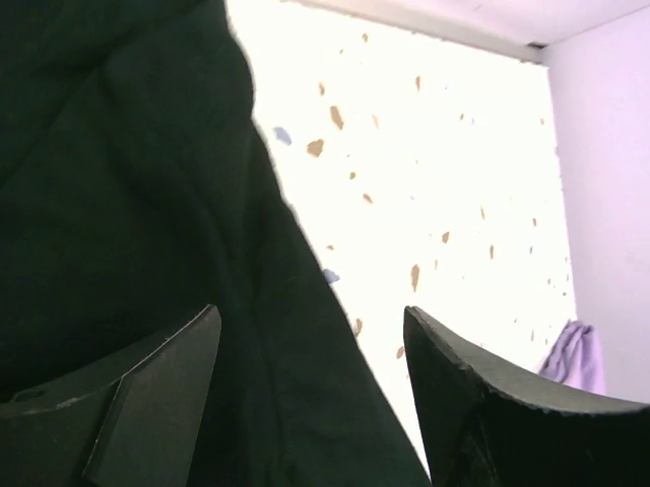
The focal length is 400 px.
the lavender tee at (574, 356) depth value	51.4 cm.
the spot at (342, 36) depth value	27.1 cm.
camera-to-spot at (363, 38) distance	28.6 cm.
d(the spot at (363, 38), the lavender tee at (574, 356))	47.7 cm.
